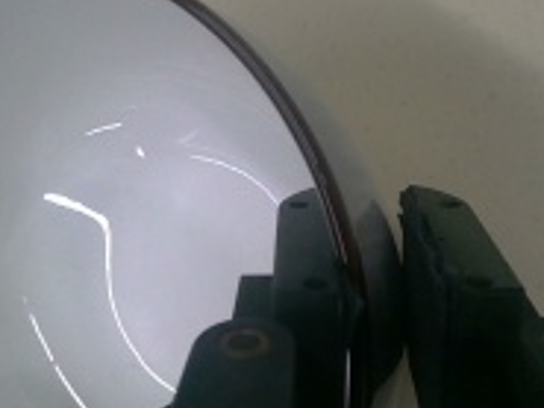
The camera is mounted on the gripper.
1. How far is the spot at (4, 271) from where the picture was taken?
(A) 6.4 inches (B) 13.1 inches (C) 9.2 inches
A
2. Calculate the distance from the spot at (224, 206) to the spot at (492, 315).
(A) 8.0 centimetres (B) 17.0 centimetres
A
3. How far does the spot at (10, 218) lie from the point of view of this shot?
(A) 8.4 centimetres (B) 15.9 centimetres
B
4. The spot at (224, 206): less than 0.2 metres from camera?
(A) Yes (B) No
A
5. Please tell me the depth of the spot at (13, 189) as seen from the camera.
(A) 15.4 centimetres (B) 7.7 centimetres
A
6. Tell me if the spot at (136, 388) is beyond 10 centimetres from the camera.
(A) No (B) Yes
B
